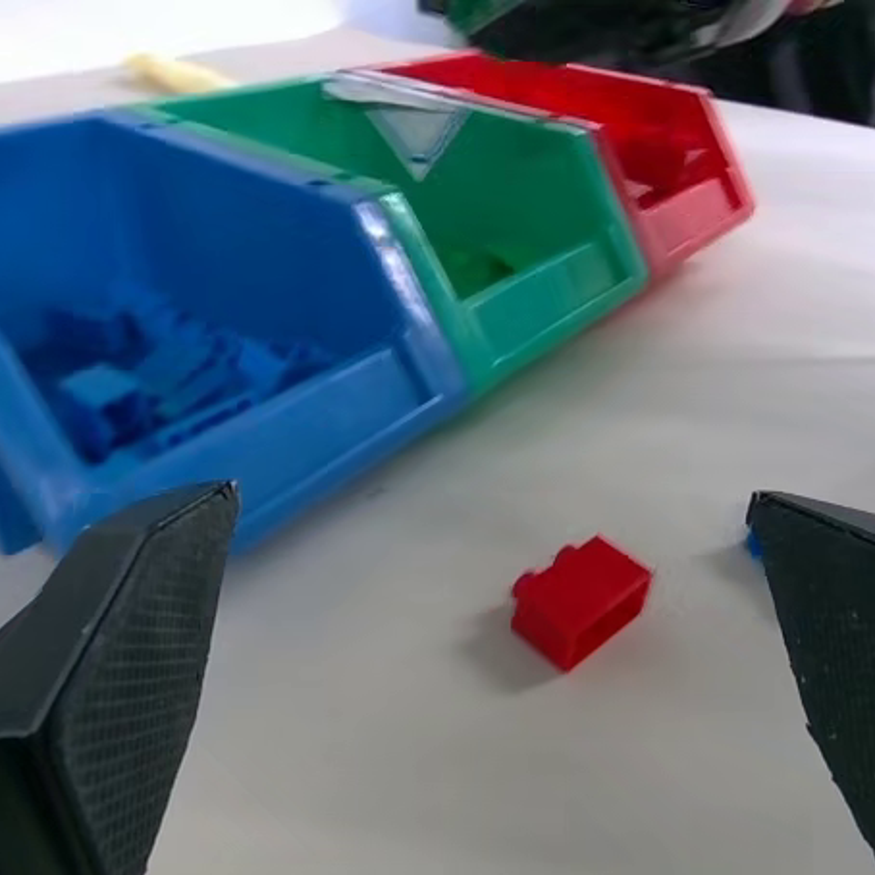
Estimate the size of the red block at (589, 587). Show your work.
Actual size: about 3.6 cm
Endpoints: (525, 640), (628, 556)
Apparent size = sqrt((628 - 525)^2 + (640 - 556)^2) = 133 px
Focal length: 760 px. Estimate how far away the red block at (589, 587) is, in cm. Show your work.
Depth = focal length * actual size / apparent size = 760 * 3.6 / 133 = 20.6 cm
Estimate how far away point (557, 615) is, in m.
0.190
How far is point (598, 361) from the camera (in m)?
0.316
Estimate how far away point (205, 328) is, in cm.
29.2
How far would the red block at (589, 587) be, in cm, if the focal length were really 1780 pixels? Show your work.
Depth = focal length * actual size / apparent size = 1780 * 3.6 / 133 = 48.2 cm
